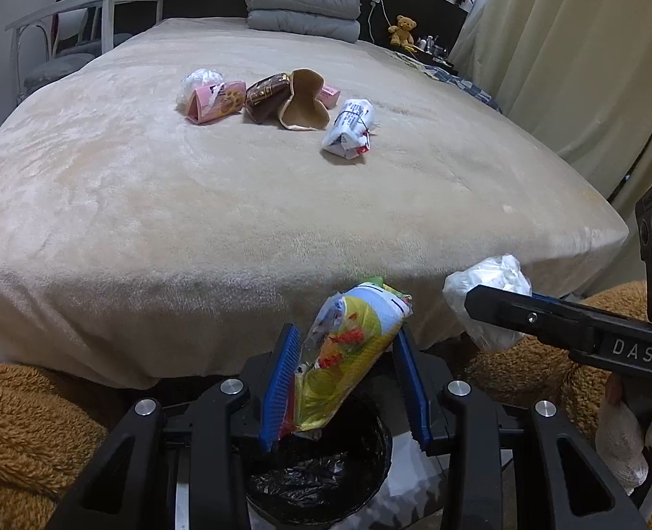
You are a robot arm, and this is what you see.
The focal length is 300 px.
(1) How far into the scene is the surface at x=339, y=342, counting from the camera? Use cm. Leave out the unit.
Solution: 9.0
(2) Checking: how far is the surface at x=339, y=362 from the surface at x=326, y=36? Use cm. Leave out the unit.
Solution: 165.4
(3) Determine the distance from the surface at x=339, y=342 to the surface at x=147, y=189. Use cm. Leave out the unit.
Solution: 17.7
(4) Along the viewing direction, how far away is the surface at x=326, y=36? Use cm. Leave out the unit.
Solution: 121.7
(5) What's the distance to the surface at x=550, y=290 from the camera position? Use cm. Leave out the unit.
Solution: 41.8
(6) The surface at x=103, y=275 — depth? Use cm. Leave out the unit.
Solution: 14.4
